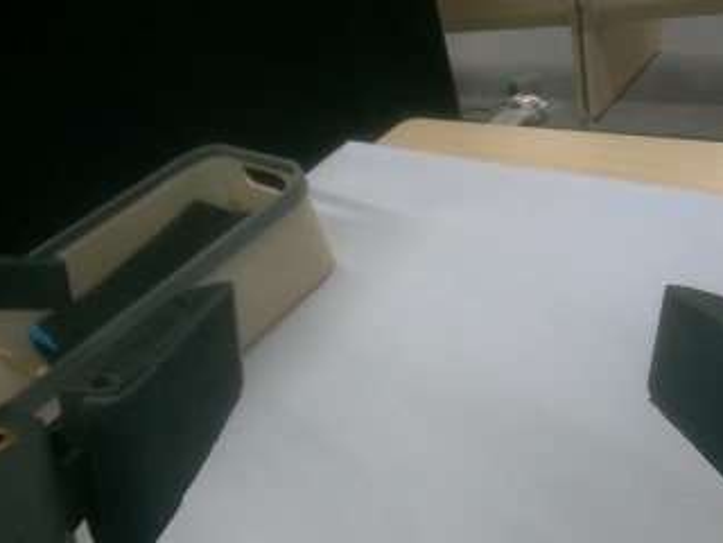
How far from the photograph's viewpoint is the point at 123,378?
0.211 ft

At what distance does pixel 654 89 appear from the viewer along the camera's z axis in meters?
1.779

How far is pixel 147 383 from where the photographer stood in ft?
0.217

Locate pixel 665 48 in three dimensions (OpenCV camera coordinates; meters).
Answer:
(1.290, -0.946, 1.977)

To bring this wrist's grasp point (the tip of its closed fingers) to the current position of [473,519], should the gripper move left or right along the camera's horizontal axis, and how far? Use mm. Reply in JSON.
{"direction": "right", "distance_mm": 36}

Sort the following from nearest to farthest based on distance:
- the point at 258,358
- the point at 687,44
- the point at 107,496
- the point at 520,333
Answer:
1. the point at 107,496
2. the point at 520,333
3. the point at 258,358
4. the point at 687,44

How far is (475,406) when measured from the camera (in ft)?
0.905

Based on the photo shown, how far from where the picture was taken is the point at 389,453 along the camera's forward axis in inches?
10.78

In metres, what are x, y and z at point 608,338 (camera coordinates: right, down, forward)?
(0.144, 0.039, 0.275)

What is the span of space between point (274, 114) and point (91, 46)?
1.395 feet

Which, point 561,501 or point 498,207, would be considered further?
point 498,207

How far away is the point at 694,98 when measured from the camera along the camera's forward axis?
1.644m

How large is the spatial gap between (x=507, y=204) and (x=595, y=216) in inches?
2.87

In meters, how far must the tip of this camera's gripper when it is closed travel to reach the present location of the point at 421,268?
0.273

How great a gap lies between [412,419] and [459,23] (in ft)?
5.884

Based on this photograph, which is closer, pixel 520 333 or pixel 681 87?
pixel 520 333

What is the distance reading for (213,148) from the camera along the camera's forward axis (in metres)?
0.484

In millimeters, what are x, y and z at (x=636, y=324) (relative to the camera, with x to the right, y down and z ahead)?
(161, 31, 275)

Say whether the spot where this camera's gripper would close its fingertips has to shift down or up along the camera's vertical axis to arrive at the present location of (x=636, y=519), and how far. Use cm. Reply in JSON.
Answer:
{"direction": "down", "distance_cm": 10.2}

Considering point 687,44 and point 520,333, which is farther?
point 687,44

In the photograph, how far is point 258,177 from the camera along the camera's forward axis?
477 millimetres

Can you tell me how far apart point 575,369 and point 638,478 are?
0.218 feet

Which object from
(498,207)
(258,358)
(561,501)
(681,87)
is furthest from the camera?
(681,87)

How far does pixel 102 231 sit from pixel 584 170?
0.440m

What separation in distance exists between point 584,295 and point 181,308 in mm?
281

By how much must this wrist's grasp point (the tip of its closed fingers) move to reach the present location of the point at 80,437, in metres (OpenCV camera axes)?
(-0.051, 0.014, -0.050)

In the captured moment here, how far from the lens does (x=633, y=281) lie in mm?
298
